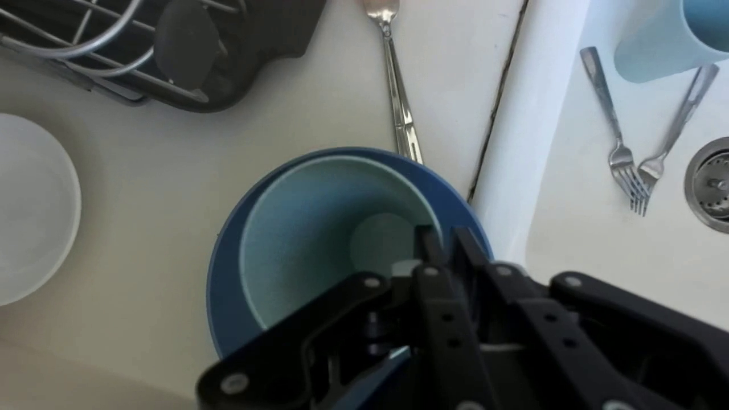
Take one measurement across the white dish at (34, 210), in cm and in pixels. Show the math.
Actual size ~ 11.4 cm
Edges: (41, 126), (41, 287)
Size in pixels = 287 - 126 = 161 px
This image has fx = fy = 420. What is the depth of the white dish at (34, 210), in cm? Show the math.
Depth = focal length * actual size / size in pixels = 420 * 11.4 / 161 = 29.7 cm
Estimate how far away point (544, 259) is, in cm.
46.4
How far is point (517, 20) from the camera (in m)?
0.31
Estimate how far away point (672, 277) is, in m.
0.46
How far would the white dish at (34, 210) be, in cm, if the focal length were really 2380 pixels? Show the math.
Depth = focal length * actual size / size in pixels = 2380 * 11.4 / 161 = 168.5 cm
